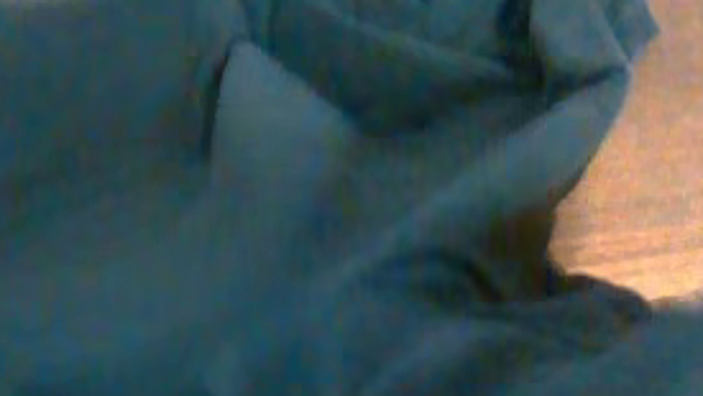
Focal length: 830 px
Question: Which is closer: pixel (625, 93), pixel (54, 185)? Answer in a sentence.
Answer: Pixel (625, 93) is the nearer one.

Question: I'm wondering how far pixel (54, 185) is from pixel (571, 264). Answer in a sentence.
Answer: They're about 36.7 cm apart.

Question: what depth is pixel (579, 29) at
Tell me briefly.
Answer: Approximately 48.2 cm.

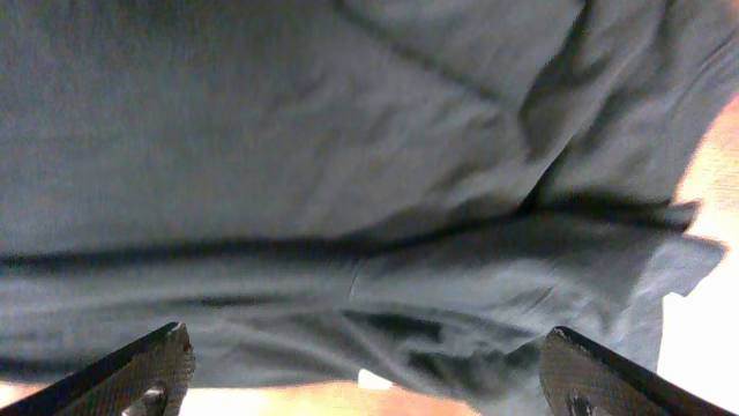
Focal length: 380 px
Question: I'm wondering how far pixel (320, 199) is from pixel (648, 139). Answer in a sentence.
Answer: They're about 19.8 cm apart.

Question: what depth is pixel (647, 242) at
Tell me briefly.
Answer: Approximately 22.4 cm.

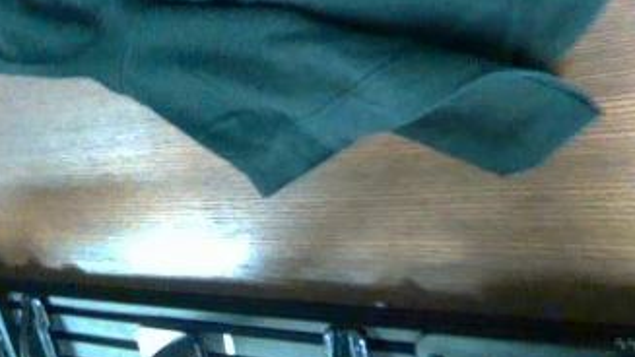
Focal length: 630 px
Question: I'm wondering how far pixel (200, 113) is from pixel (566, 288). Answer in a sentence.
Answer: They're about 18.7 cm apart.

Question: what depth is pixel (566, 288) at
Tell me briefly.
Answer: Approximately 27.4 cm.

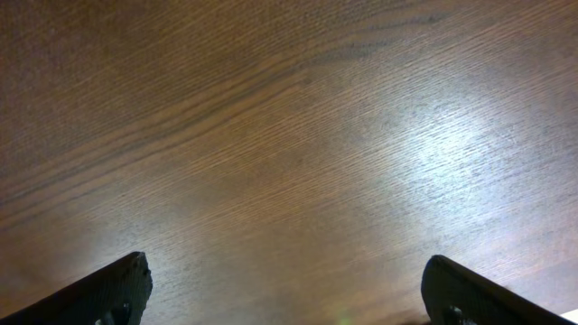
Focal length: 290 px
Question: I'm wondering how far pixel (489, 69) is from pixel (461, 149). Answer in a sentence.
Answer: They're about 6.4 cm apart.

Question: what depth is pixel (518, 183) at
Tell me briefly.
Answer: Approximately 26.1 cm.

